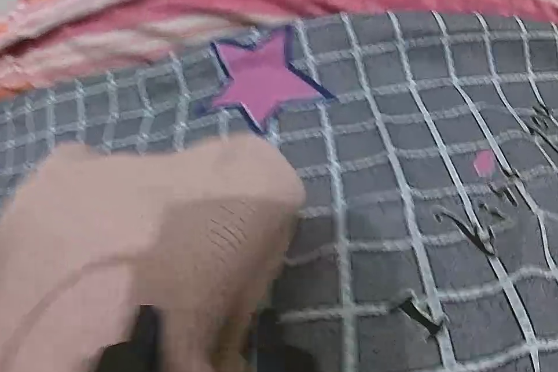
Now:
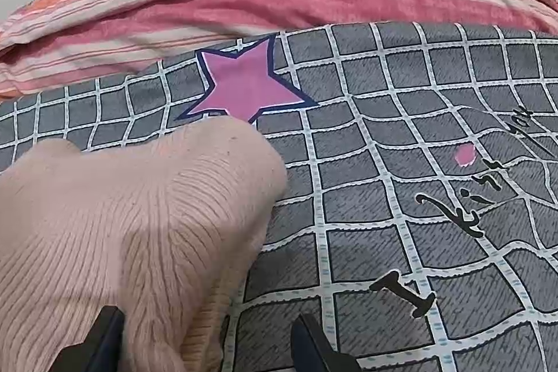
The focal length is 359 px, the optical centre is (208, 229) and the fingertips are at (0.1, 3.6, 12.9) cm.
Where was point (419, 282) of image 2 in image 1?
[433, 306]
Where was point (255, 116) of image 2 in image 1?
[275, 112]
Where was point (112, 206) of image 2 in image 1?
[138, 216]
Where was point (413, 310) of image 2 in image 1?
[425, 334]
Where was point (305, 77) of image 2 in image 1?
[323, 71]
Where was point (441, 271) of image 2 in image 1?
[454, 294]
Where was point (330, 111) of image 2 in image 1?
[350, 110]
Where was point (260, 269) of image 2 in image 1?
[284, 286]
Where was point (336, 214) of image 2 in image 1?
[356, 229]
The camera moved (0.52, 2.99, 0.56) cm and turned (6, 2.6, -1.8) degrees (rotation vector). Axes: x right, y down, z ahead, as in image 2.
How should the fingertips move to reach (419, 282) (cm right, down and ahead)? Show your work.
In image 1: (433, 306)
Lens distortion: too large to triangulate
Depth by eye: about 13.0 cm
Right of the camera: about 8.9 cm
Down from the camera: about 2.2 cm
From the fingertips = (right, down, depth) - fingertips = (8.9, 2.2, 13.0) - (0.1, 3.6, 12.9) = (8.8, -1.4, 0.1) cm
If I closed now, would that point be between the fingertips? no
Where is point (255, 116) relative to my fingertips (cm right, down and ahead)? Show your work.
In image 1: (275, 112)
Lens distortion: small
Corrected for the turn = (275, 112) rotated by (-6, -2.6, 1.8) degrees = (260, 155)
Disparity in y = 155 - 116 = 39 px
Pixels from centre = 155 - 229 = -74 px
Depth = (focal length * move down - pixels from centre * move ahead) / disparity = (359 * 2.99 - (-74) * 0.56) / 39 = (1073.41 - (-41.44)) / 39 = 1114.85 / 39 = 28.6 cm
Right of the camera: about 3.9 cm
Down from the camera: about -9.4 cm
From the fingertips = (right, down, depth) - fingertips = (3.9, -9.4, 28.6) - (0.1, 3.6, 12.9) = (3.8, -13.0, 15.7) cm
If I closed now, would that point be between the fingertips? no
